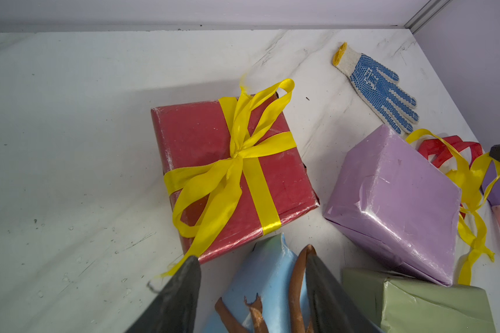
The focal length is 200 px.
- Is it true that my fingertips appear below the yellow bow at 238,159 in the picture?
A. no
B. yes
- B. yes
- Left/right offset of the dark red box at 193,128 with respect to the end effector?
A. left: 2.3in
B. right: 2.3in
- A. left: 2.3in
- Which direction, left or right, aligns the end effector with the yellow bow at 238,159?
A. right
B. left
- B. left
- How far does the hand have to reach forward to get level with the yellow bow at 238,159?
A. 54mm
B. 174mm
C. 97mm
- C. 97mm
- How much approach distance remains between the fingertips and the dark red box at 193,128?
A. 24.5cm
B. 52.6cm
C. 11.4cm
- C. 11.4cm
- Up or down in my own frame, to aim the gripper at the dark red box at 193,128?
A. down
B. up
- B. up
